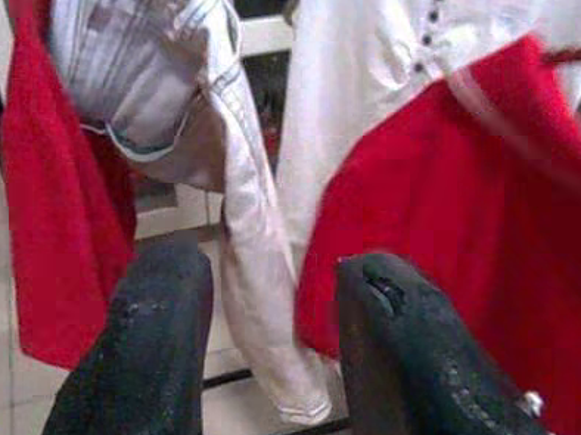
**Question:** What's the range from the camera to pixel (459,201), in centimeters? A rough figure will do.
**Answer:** 39

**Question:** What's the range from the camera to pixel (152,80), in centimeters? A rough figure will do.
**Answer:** 45

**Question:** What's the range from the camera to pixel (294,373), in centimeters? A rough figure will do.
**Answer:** 58

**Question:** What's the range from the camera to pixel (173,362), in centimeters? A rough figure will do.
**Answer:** 7

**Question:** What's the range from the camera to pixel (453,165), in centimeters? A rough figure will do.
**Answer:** 39

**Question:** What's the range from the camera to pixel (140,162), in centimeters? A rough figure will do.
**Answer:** 51

